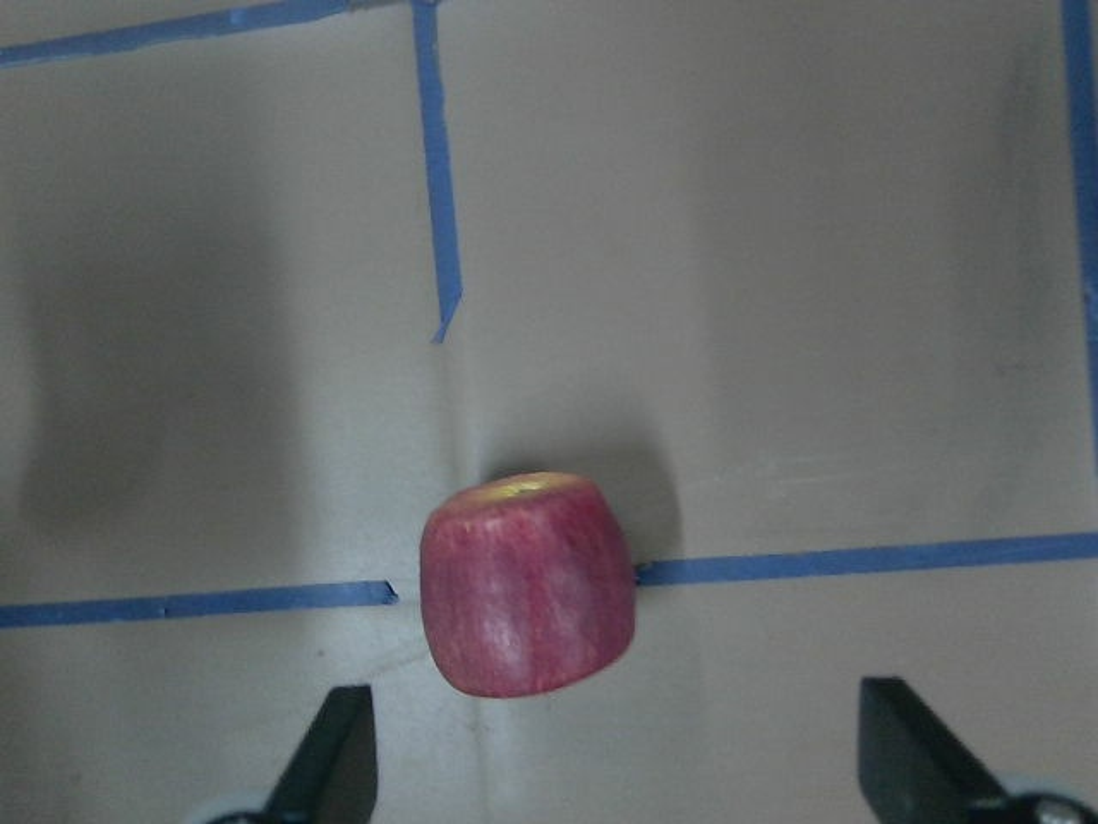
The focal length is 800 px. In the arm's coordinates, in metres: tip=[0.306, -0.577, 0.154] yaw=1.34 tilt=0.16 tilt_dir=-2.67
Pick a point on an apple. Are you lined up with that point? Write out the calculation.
Apple: pixel (529, 586)
Where the gripper would land: (623, 583)
Error right in the picture ≈ -0.030 m
Error up in the picture ≈ 0.002 m
Picture right, in the arm's axes = (cos(yaw), sin(yaw)) = (cos(1.34), sin(1.34)) = (0.229, 0.973)
Picture up, in the arm's axes = (-sin(yaw), cos(yaw)) = (-0.973, 0.229)
Move = error right × picture right + error up × picture up = -0.030 × (0.229, 0.973) + 0.002 × (-0.973, 0.229) = (-0.009, -0.029) m
New position = tip + move = (0.306, -0.577) + (-0.009, -0.029) = (0.297, -0.606) m
Length of the move = √((-0.009)² + (-0.029)²) = 0.030 m
Lined up (within 0.02 m)? 0.030 ≥ 0.02, so no
